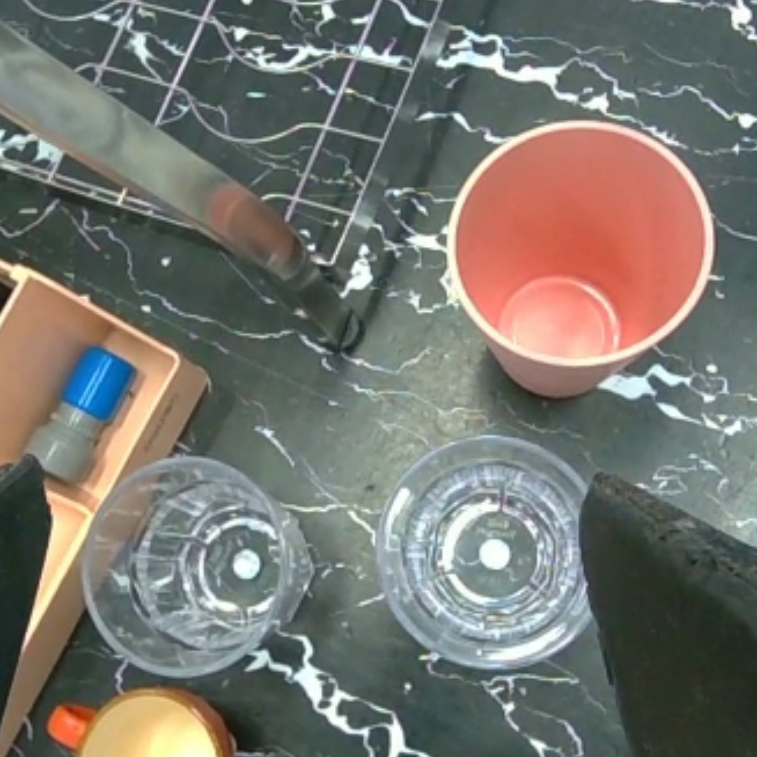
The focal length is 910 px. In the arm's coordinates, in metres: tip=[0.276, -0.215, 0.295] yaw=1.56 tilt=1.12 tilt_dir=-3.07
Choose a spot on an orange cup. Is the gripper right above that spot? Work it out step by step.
Orange cup: at (153, 755)
Where the gripper would land: (420, 562)
Error right in the picture ≈ -0.109 m
Error up in the picture ≈ -0.080 m
Picture right, in the arm's axes = (cos(yaw), sin(yaw)) = (cos(1.56), sin(1.56)) = (0.011, 1.000)
Picture up, in the arm's axes = (-sin(yaw), cos(yaw)) = (-1.000, 0.011)
Move = error right × picture right + error up × picture up = -0.109 × (0.011, 1.000) + (-0.080) × (-1.000, 0.011) = (0.079, -0.110) m
New position = tip + move = (0.276, -0.215) + (0.079, -0.110) = (0.355, -0.325) m
Distance to move = √(0.079² + (-0.110)²) = 0.135 m
Lined up (within 0.02 m)? 0.135 ≥ 0.02, so no
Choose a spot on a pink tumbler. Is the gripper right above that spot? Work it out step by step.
Pink tumbler: at (579, 228)
Where the gripper would land: (420, 562)
Error right in the picture ≈ 0.072 m
Error up in the picture ≈ 0.135 m
Picture right, in the arm's axes = (cos(yaw), sin(yaw)) = (cos(1.56), sin(1.56)) = (0.011, 1.000)
Picture up, in the arm's axes = (-sin(yaw), cos(yaw)) = (-1.000, 0.011)
Move = error right × picture right + error up × picture up = 0.072 × (0.011, 1.000) + 0.135 × (-1.000, 0.011) = (-0.134, 0.073) m
New position = tip + move = (0.276, -0.215) + (-0.134, 0.073) = (0.142, -0.142) m
Distance to move = √((-0.134)² + 0.073²) = 0.153 m
Lined up (within 0.02 m)? 0.153 ≥ 0.02, so no
